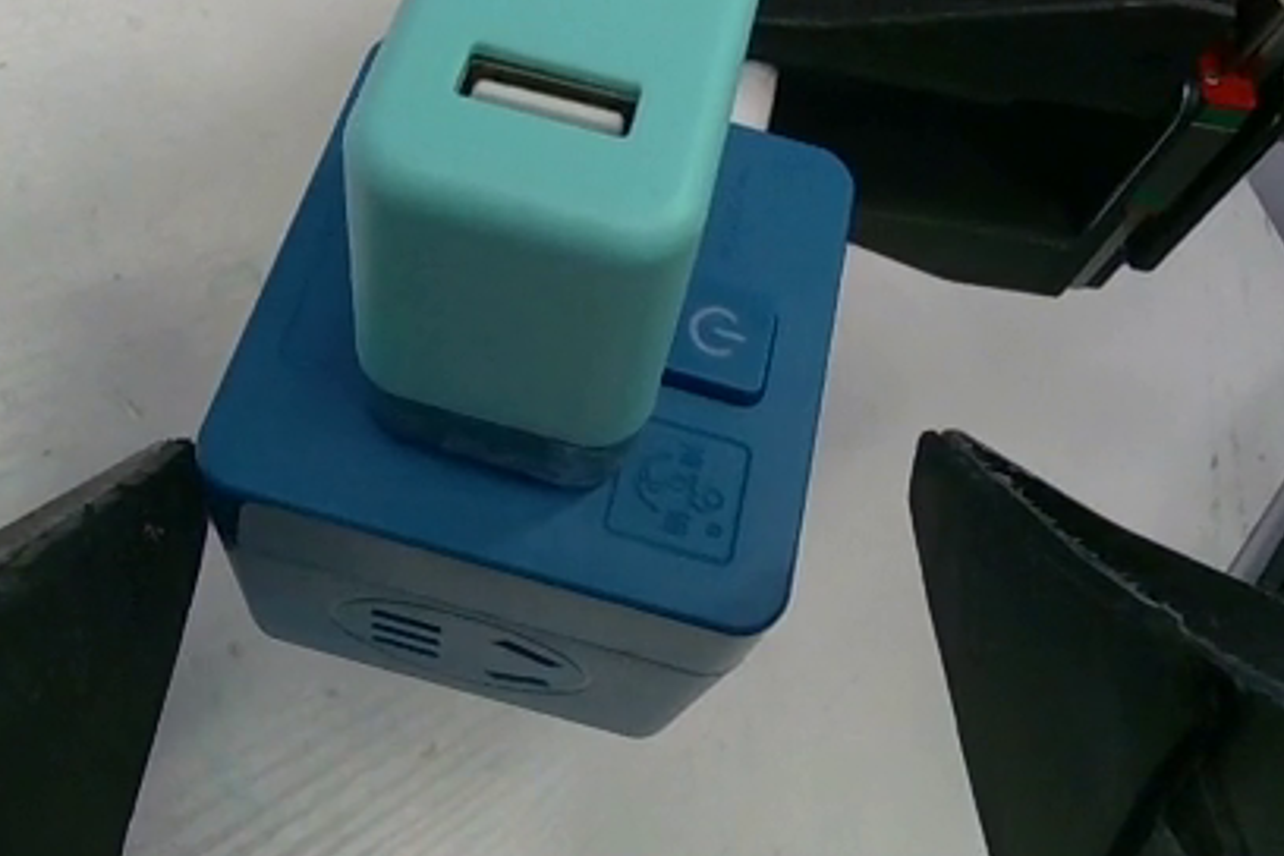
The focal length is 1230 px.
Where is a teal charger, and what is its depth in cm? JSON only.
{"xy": [536, 130], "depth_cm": 8.4}
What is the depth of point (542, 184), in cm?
8.3
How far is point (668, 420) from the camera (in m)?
0.12
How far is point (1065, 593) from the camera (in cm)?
10.4
